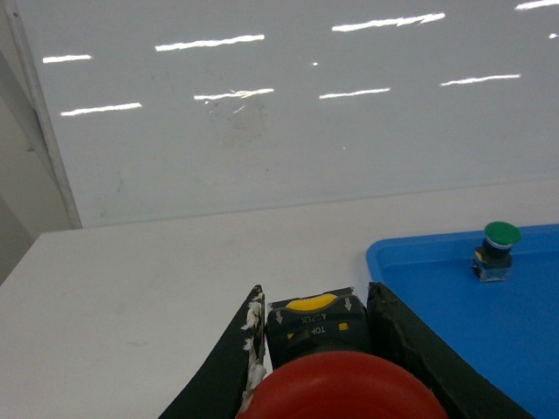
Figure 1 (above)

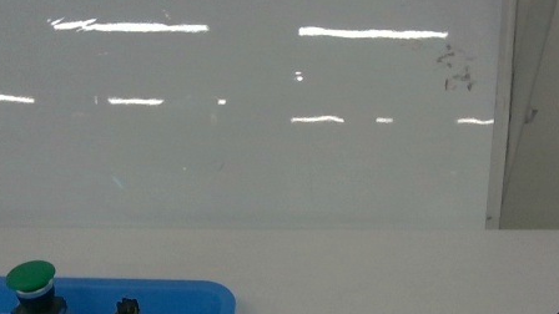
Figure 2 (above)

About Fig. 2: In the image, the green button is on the left.
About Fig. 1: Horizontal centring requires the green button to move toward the left.
